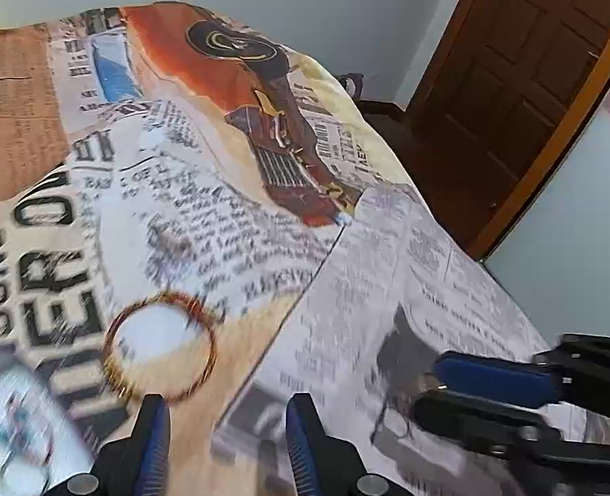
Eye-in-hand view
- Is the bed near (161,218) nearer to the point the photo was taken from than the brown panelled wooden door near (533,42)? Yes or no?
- Yes
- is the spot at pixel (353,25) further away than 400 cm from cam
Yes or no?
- No
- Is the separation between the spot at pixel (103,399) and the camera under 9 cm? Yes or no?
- No
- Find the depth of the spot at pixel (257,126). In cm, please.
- 47.8 cm
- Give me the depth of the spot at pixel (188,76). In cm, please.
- 51.0 cm
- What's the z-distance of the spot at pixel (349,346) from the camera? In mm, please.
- 208 mm
